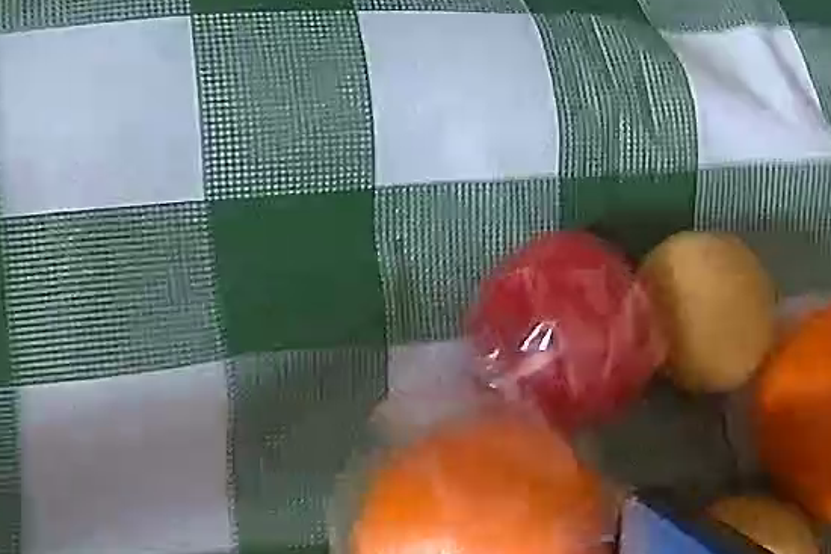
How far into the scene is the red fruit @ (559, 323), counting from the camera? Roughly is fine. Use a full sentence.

From where the picture was taken, the red fruit @ (559, 323) is about 16 cm away.

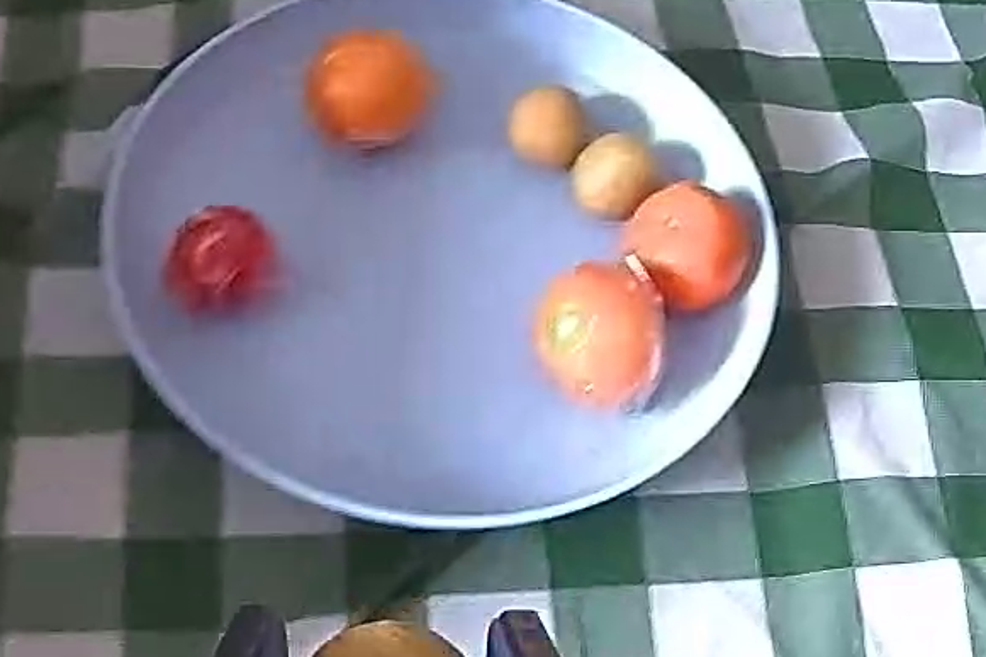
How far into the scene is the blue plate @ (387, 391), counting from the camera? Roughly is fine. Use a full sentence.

From where the picture was taken, the blue plate @ (387, 391) is about 35 cm away.

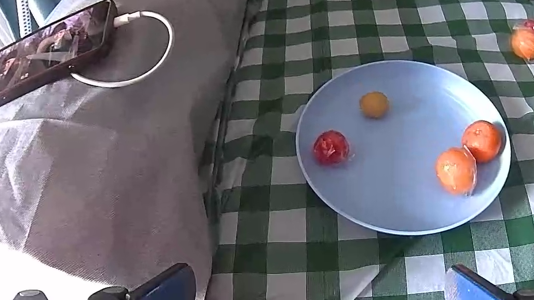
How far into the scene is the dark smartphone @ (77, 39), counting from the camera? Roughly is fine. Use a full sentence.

From where the picture was taken, the dark smartphone @ (77, 39) is about 24 cm away.

